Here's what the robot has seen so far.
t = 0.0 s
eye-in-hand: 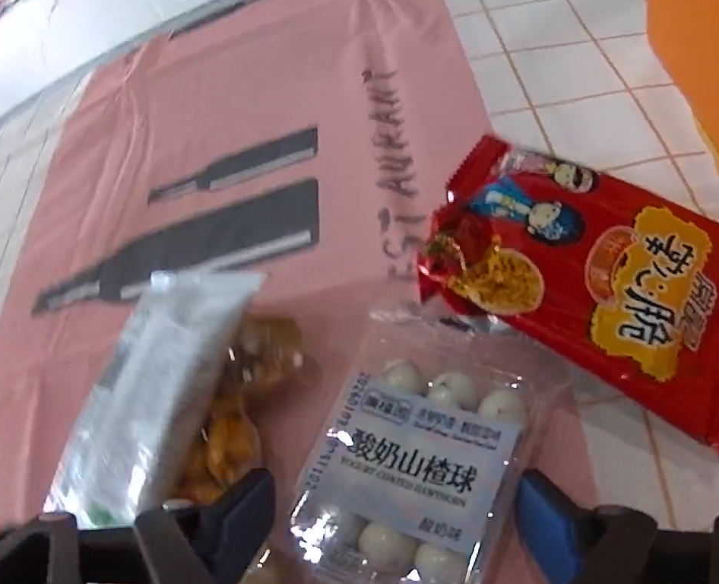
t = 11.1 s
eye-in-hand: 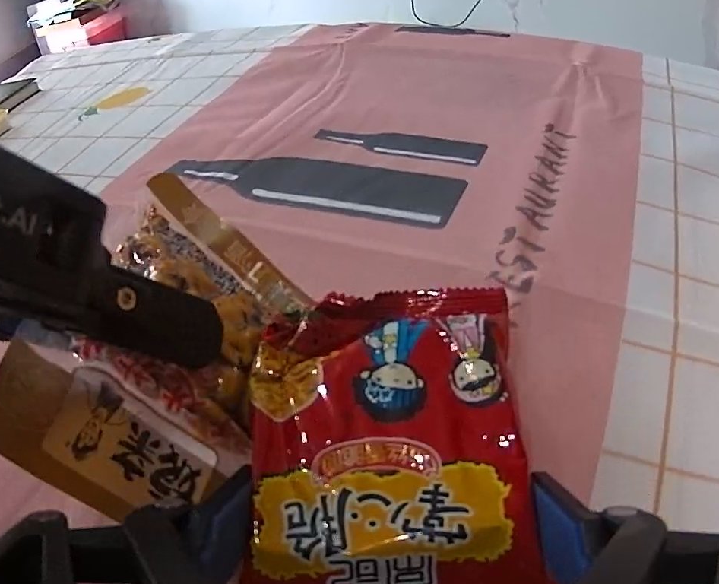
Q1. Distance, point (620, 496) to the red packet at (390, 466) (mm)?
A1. 78 millimeters

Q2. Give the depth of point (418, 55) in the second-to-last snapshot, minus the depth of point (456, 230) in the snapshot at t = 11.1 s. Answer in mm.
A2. 48 millimeters

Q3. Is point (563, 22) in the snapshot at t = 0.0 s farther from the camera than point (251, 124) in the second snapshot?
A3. no

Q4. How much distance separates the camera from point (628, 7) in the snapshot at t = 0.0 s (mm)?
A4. 279 millimeters

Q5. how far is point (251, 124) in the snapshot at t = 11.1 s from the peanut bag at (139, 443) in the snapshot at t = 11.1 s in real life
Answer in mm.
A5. 269 millimeters

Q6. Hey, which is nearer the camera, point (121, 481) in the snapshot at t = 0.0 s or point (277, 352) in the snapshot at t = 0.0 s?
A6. point (121, 481) in the snapshot at t = 0.0 s

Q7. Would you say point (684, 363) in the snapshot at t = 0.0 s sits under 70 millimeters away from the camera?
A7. no

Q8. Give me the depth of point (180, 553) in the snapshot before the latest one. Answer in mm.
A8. 75 millimeters

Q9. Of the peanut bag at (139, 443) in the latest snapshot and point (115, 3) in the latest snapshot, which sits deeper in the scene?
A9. point (115, 3) in the latest snapshot

